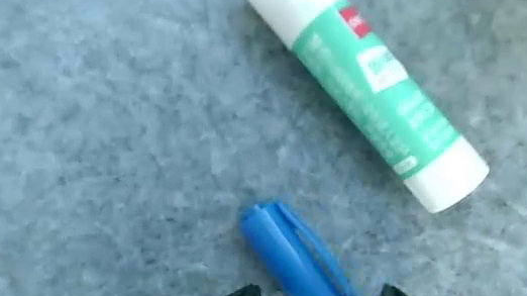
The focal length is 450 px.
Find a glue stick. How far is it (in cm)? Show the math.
Pixel: (301, 4)
Edges: (335, 100), (391, 53)
Size in pixels = sqrt((391 - 335)**2 + (100 - 53)**2) = 73 px
Physical size ~ 1.8 cm
Depth = focal length * physical size / size in pixels = 450 * 1.8 / 73 = 11.1 cm
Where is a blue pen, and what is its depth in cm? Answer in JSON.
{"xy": [290, 250], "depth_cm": 11.9}
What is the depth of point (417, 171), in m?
0.119
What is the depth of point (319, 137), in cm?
13.1
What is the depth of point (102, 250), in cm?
12.3
